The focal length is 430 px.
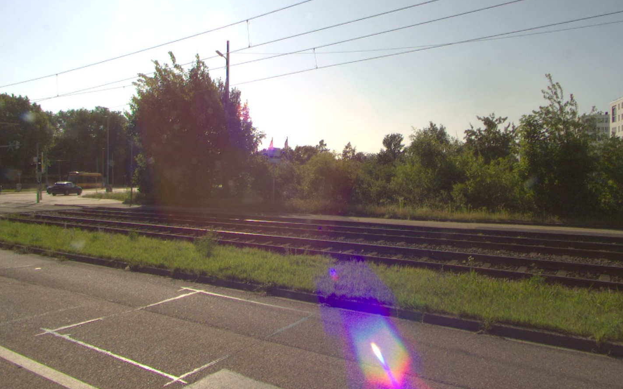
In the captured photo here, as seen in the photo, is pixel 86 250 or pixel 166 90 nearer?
pixel 86 250

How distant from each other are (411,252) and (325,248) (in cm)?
228

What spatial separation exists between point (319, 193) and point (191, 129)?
11095 mm

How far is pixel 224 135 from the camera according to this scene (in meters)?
29.3

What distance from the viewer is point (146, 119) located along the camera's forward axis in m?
31.7

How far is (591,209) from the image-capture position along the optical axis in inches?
710

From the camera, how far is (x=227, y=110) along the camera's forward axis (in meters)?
29.4

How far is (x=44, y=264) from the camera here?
821 cm

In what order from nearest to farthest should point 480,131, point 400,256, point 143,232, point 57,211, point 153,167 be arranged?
point 400,256
point 143,232
point 57,211
point 153,167
point 480,131

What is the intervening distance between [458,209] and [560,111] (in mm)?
5980

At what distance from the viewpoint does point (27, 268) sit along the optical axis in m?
7.78

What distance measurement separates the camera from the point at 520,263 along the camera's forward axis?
29.7 ft

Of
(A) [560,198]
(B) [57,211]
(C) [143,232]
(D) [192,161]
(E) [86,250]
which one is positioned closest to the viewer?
(E) [86,250]

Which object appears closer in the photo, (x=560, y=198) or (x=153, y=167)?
(x=560, y=198)

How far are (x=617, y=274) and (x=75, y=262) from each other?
10389 millimetres

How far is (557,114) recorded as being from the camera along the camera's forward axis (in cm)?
1841

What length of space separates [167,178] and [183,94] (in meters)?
8.02

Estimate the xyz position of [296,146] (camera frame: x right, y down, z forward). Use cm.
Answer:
(-186, -535, 4997)

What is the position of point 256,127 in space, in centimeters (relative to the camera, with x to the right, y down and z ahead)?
(-386, -452, 2990)

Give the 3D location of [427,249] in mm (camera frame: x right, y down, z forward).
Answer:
(2899, 1324, 10991)

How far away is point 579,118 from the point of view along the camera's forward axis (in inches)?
703

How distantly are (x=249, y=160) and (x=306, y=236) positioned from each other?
65.7ft

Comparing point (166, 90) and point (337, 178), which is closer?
point (337, 178)
